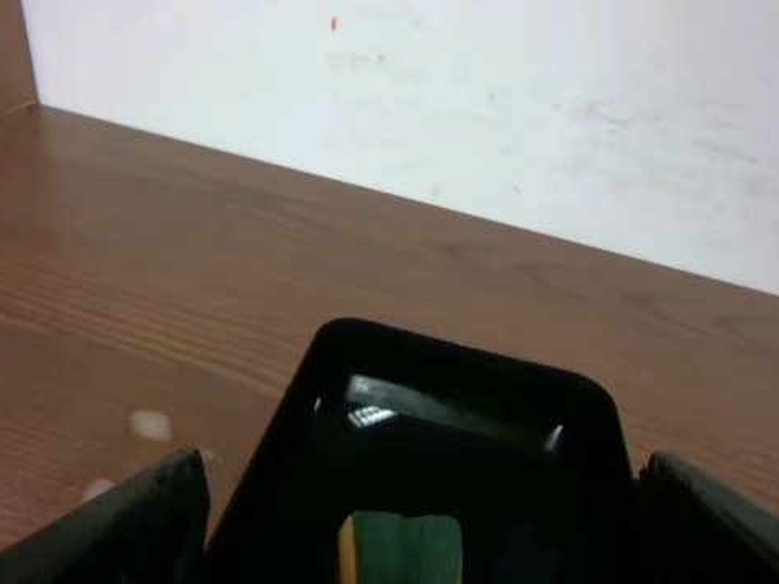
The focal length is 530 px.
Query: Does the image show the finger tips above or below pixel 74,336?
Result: Below.
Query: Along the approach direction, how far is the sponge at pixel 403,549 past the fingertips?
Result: 3.4 in.
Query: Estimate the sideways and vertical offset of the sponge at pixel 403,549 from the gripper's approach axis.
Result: 0.3 in left, 5.2 in down.
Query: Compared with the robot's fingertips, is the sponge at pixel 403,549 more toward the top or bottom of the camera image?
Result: Bottom.
